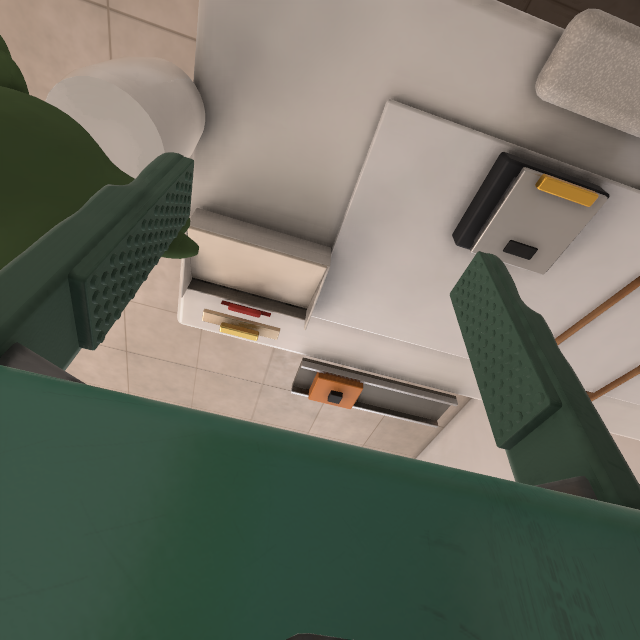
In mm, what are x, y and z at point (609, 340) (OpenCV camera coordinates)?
(482, 34, 642)

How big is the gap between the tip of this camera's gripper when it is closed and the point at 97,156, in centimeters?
18.2

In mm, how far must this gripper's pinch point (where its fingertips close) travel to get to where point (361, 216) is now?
402

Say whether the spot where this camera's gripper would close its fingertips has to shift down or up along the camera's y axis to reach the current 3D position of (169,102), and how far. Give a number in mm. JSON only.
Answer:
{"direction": "up", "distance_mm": 175}

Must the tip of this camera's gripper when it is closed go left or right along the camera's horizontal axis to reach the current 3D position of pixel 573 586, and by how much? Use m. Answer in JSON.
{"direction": "right", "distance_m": 0.025}

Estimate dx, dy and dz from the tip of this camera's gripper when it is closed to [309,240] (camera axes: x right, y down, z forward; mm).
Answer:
(-21, -85, 422)

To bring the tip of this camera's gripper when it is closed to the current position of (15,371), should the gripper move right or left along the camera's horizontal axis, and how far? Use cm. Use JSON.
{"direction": "left", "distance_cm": 4.2}

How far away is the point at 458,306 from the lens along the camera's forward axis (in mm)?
145

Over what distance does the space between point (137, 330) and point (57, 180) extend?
182.9cm

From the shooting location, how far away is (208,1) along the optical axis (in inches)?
15.44

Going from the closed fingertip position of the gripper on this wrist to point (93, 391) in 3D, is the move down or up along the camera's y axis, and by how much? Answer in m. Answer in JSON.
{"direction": "down", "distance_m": 0.040}

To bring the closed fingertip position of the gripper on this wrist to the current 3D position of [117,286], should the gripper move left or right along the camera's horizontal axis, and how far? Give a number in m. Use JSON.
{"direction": "left", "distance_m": 0.053}

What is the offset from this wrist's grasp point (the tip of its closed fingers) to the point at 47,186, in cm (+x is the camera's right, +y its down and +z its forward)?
(-15.9, -4.3, 7.4)

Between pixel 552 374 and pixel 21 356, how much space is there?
4.47 inches

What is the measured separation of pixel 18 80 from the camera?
238 mm

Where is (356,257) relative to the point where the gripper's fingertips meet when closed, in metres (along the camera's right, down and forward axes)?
(0.048, -0.060, 0.426)

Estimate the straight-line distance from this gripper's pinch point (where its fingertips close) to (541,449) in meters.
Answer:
0.094

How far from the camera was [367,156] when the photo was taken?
1.559 feet

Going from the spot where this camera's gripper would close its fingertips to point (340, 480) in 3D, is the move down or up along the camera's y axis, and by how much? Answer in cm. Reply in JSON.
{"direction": "down", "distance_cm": 5.1}

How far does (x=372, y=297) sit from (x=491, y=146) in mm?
261
